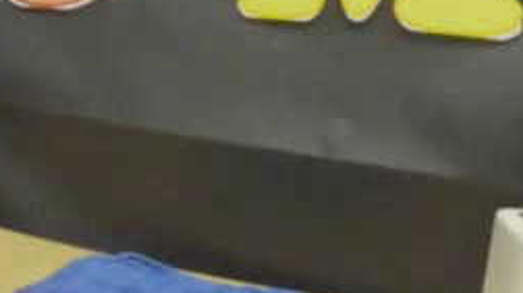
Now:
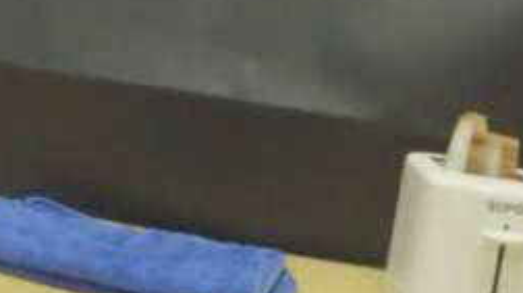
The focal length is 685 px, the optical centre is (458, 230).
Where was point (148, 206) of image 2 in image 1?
[240, 258]
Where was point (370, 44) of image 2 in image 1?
[456, 102]
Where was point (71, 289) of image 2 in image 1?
out of view
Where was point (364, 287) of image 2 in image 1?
out of view
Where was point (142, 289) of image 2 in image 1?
out of view
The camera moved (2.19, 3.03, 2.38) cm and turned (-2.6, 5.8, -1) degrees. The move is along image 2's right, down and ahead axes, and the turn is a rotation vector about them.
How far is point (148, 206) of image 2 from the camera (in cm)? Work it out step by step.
Match in image 1: (240, 258)
Lens distortion: too large to triangulate
Depth by eye ≈ 76.9 cm
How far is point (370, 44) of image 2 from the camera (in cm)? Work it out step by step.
Match in image 1: (456, 102)
Lens distortion: too large to triangulate
Depth by eye ≈ 70.6 cm
